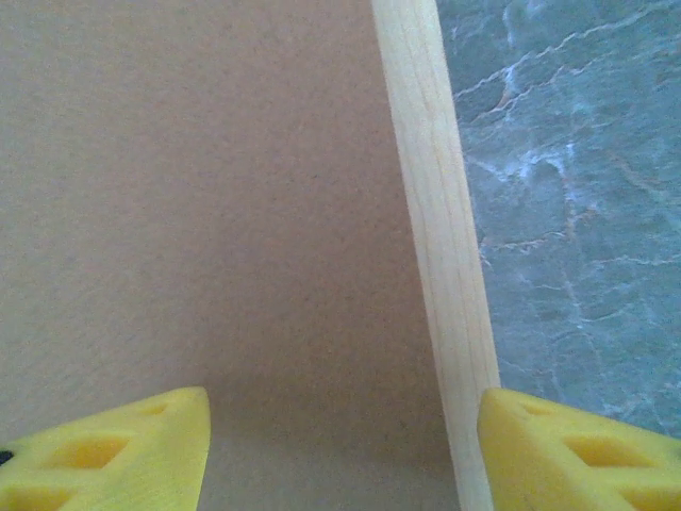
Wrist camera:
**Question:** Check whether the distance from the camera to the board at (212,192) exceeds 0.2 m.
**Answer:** No.

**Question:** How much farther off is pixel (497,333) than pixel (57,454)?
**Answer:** ~0.077 m.

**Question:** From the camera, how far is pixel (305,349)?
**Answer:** ~0.118 m.

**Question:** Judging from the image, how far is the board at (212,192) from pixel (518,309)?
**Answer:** ~0.107 m.

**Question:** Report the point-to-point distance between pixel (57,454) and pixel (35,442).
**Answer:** ~0.005 m.

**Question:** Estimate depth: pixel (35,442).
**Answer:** ~0.068 m.

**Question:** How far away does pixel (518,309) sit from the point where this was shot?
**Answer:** ~0.143 m.

